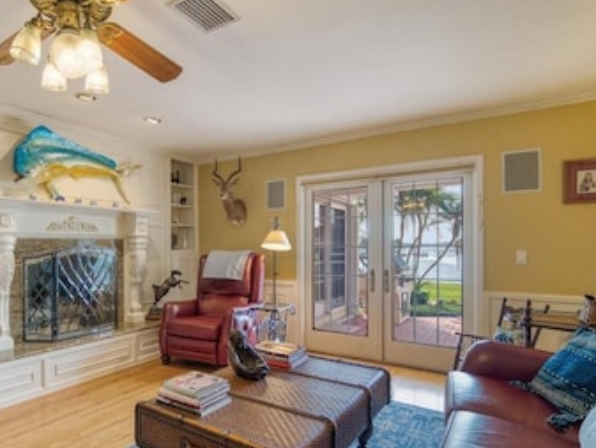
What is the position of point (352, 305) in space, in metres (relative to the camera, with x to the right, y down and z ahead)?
(0.51, 0.89, 4.63)

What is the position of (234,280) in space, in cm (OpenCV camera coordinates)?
(-72, 60, 428)

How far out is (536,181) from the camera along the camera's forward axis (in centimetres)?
398

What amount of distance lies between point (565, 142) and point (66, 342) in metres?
4.47

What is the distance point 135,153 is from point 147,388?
2.65 m

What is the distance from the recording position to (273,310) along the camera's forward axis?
4.09 m

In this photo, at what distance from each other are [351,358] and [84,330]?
9.02ft

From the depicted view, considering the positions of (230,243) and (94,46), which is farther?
(230,243)

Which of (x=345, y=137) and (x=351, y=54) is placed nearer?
(x=351, y=54)

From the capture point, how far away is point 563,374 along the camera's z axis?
221 centimetres

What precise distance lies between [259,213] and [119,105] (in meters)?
2.19

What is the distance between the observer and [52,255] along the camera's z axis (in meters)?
3.36

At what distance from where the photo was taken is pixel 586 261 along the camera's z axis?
3826 mm

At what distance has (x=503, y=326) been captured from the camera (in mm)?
3707

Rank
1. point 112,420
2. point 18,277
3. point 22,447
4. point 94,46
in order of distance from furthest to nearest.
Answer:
point 18,277
point 112,420
point 22,447
point 94,46

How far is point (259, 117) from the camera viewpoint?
388 cm

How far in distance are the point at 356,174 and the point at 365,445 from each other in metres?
2.86

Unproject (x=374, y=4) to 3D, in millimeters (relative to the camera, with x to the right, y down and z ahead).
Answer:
(325, -1068, 2222)

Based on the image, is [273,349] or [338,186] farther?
[338,186]

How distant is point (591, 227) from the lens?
3824 millimetres

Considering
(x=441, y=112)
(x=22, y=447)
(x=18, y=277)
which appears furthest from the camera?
(x=441, y=112)

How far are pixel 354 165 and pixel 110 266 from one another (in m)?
2.77

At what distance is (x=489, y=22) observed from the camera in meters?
2.53
